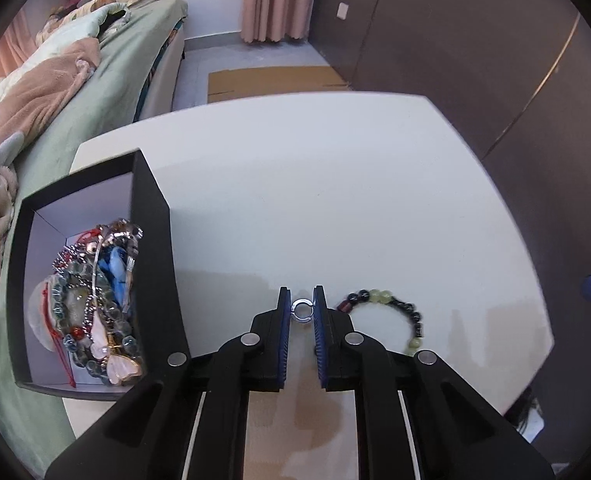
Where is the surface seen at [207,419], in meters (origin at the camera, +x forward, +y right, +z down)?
(0.045, -0.023, 0.046)

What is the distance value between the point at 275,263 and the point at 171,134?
0.150 metres

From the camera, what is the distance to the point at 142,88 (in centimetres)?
40.5

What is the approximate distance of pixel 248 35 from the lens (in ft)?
3.386

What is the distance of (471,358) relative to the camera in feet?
0.412

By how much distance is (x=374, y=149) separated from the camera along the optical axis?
194 mm

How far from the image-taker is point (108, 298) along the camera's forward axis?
0.301 ft

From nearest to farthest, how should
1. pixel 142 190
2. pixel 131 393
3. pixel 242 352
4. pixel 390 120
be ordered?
1. pixel 131 393
2. pixel 242 352
3. pixel 142 190
4. pixel 390 120

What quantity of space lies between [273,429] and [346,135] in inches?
9.08

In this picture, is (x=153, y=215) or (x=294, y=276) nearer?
(x=153, y=215)

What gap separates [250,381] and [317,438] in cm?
8.2

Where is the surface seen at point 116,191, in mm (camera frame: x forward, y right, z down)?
(110, -107, -28)

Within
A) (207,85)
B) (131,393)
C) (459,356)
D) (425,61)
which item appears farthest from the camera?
(207,85)

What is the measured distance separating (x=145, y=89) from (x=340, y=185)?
609 mm

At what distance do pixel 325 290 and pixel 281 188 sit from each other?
0.077 meters

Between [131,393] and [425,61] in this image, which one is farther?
[425,61]

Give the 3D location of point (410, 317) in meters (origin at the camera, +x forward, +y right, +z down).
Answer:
(0.136, 0.075, 0.051)

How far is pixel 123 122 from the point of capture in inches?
11.61

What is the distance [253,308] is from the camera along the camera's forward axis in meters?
0.131

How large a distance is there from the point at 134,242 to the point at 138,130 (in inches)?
6.76

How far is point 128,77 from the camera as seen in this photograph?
11.56 inches

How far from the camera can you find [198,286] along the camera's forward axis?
132 mm

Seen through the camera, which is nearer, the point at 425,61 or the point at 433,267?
the point at 433,267
